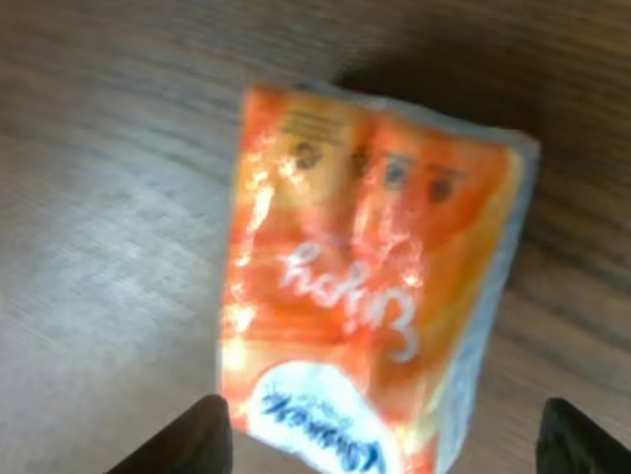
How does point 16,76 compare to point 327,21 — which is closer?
point 327,21

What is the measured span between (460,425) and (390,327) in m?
0.035

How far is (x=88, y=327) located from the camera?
184 millimetres

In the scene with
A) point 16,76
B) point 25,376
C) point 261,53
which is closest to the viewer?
point 261,53

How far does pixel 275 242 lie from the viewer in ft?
0.341

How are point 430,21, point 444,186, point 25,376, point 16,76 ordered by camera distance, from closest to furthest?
1. point 444,186
2. point 430,21
3. point 16,76
4. point 25,376

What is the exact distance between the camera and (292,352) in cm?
11.0

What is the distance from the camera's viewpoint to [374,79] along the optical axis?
116 mm

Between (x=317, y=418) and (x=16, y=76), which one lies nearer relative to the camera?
(x=317, y=418)

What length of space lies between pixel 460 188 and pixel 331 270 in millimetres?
28

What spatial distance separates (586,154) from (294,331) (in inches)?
2.51

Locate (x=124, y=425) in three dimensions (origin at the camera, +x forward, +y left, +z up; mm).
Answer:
(189, 59, -60)

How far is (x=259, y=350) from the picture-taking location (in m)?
0.113

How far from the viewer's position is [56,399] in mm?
203

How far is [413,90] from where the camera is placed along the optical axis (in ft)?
0.369

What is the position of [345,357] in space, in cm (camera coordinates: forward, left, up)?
(10.3, -0.6, -2.2)

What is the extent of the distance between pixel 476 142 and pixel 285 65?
0.057 metres

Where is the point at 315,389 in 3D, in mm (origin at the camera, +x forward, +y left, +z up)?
(109, 0, -29)

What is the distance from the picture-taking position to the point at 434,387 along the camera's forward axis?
0.099 m

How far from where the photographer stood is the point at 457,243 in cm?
8.7

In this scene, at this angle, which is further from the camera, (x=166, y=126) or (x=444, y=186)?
(x=166, y=126)
